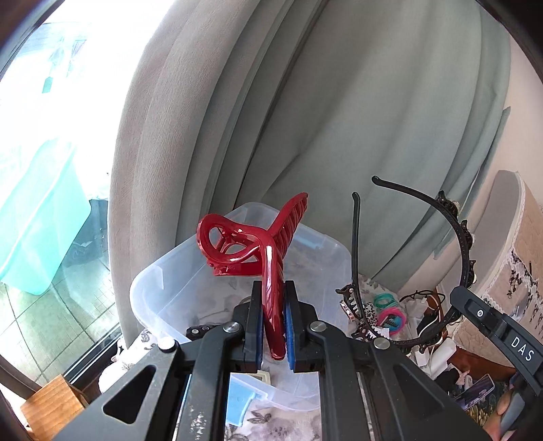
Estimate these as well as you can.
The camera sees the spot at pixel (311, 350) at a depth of 3 in.
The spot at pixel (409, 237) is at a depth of 19 in.
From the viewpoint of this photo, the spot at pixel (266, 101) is 16 in away.
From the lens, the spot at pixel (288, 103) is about 16 in away.
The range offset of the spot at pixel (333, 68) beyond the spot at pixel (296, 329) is 11 in.
